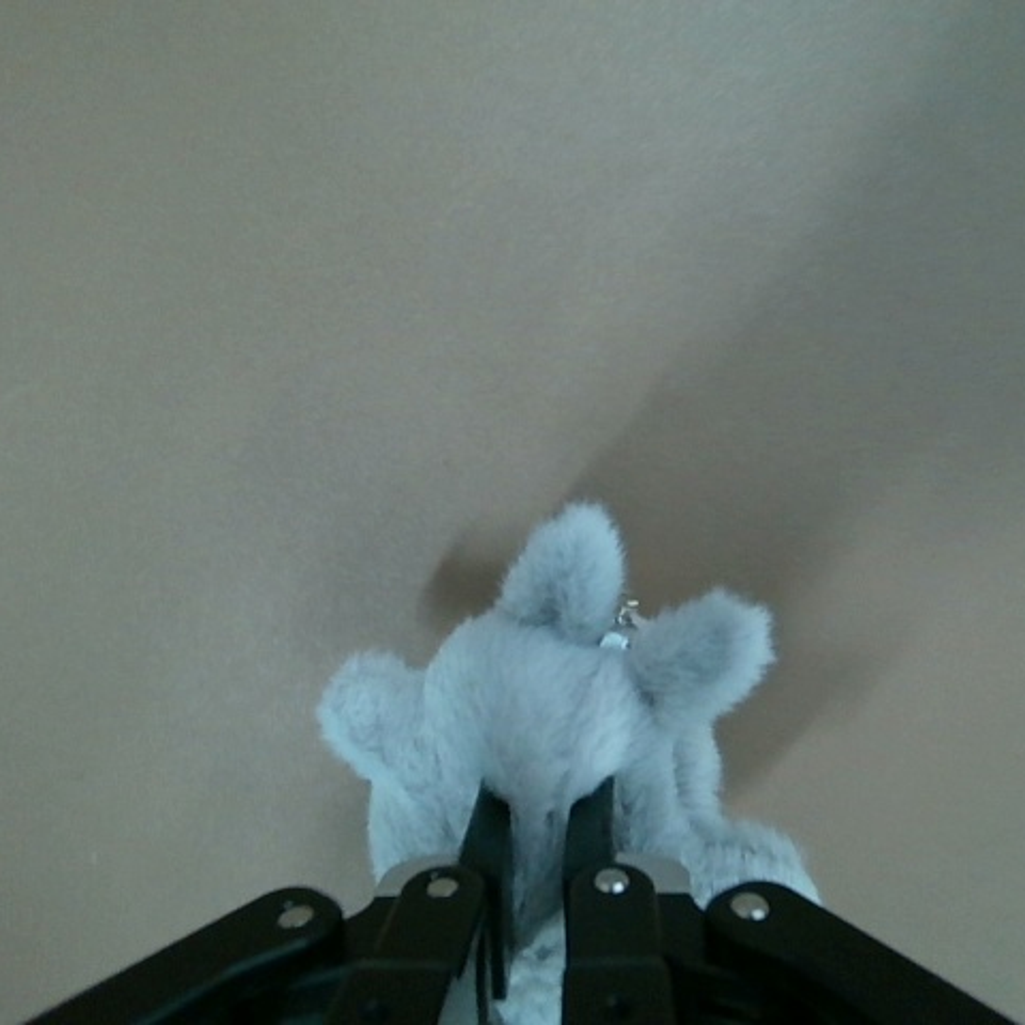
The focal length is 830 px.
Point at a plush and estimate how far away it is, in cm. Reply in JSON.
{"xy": [560, 692], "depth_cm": 14.8}
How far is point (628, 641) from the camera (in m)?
0.174
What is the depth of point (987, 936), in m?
0.232
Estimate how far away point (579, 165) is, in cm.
19.0
